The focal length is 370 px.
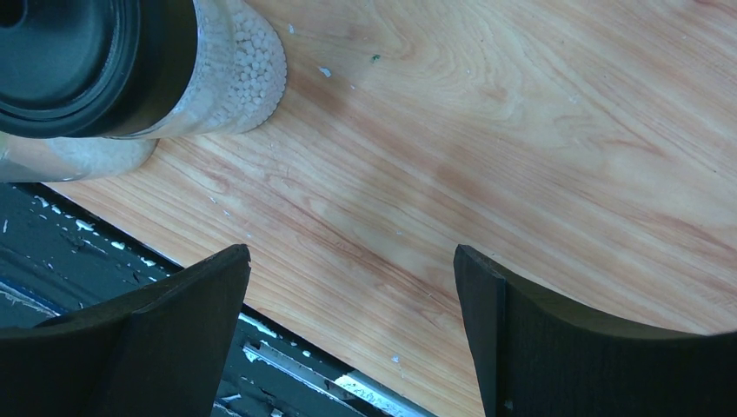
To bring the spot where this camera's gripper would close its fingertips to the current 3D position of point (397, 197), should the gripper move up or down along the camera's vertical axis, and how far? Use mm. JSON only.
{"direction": "up", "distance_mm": 24}

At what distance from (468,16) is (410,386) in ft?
0.662

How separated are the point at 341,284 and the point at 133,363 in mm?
138

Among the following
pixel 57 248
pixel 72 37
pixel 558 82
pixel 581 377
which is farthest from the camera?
pixel 57 248

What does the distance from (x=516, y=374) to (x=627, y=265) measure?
0.470ft

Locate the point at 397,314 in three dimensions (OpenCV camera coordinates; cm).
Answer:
(1.8, 6.1, 21.1)

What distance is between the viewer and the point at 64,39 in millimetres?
84

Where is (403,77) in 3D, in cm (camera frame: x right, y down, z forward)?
(1.9, -6.3, 18.3)

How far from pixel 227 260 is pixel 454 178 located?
11.8cm

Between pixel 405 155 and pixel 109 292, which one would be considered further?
pixel 109 292

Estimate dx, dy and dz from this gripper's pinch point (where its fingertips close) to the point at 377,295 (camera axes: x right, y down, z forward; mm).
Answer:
(13, 31, 61)

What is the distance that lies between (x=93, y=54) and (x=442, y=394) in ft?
0.742

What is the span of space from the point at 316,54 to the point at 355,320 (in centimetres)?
14.5

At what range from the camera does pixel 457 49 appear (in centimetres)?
17.8

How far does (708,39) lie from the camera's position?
0.167 metres

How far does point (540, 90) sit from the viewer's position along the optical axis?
0.586 ft

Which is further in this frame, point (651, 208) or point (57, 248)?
point (57, 248)

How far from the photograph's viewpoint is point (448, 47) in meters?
0.178

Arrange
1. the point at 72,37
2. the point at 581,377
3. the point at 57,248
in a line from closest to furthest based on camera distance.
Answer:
the point at 581,377, the point at 72,37, the point at 57,248

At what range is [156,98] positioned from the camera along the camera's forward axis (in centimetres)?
9.8

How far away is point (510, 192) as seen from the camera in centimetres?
19.0

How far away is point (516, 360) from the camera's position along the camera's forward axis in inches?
3.52

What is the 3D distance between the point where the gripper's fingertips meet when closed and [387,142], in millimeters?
69

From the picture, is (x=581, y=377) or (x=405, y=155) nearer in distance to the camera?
(x=581, y=377)

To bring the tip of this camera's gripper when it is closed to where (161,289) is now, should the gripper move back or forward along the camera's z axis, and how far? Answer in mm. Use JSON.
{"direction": "back", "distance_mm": 52}

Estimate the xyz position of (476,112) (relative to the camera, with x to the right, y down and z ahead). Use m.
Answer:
(0.055, -0.046, 0.184)

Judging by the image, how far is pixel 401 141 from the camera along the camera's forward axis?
0.190m
